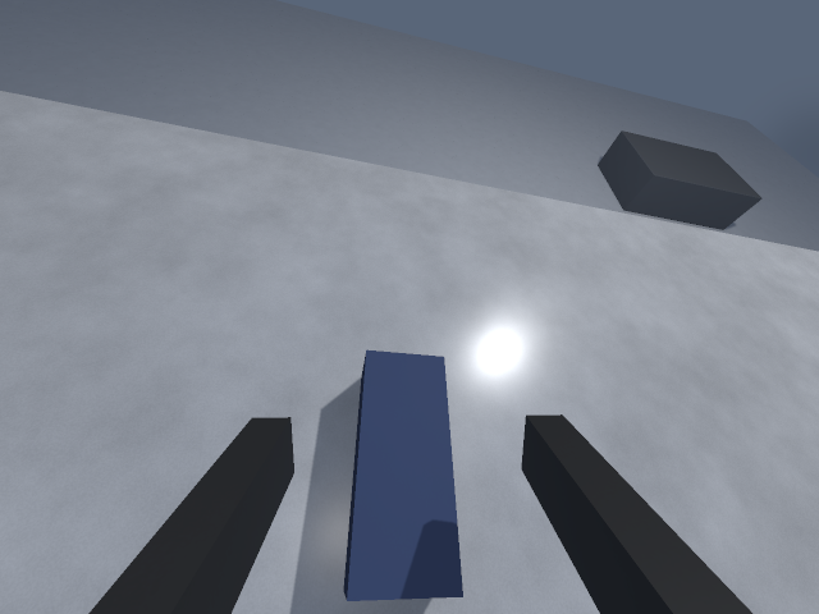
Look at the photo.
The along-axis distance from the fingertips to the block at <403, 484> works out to 13 millimetres.
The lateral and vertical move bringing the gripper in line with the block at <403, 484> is 2 millimetres left and 26 millimetres down.
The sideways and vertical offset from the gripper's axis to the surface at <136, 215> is 173 millimetres left and 81 millimetres up.
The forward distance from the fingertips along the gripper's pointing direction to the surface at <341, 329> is 92 millimetres.
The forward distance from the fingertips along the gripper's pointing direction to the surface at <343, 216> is 165 millimetres.
